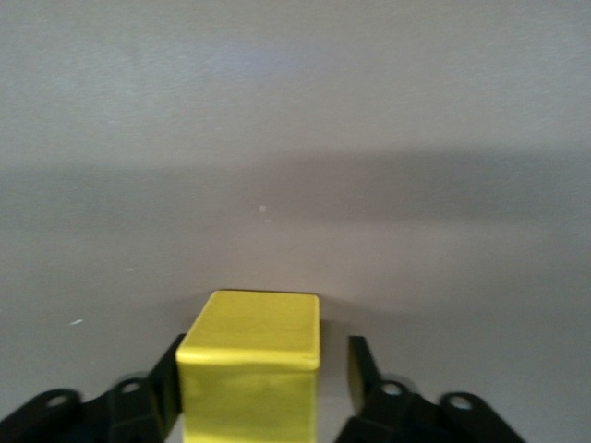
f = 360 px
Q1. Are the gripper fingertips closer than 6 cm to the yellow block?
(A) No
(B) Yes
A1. B

